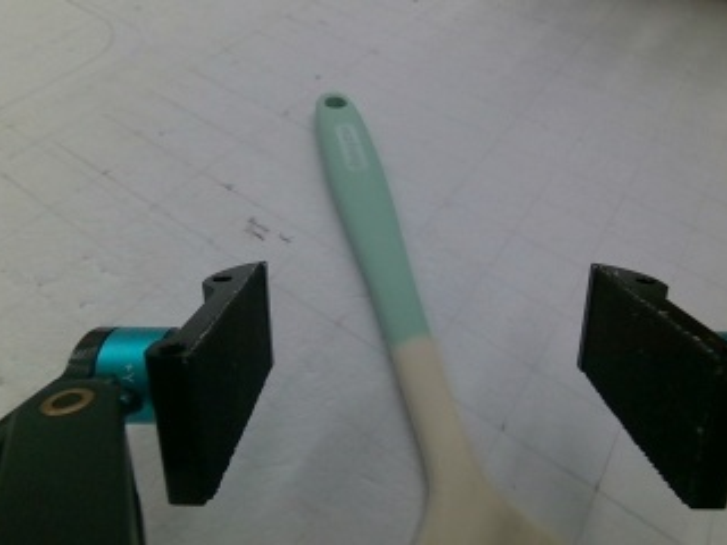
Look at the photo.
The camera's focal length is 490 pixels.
depth order the spatula at (387, 296) vs pixel (151, 450) - farther	spatula at (387, 296)
lens-to-pixel (655, 48) distance (cm)	24
camera proximity pixel (400, 446) vs pixel (19, 101)	pixel (400, 446)
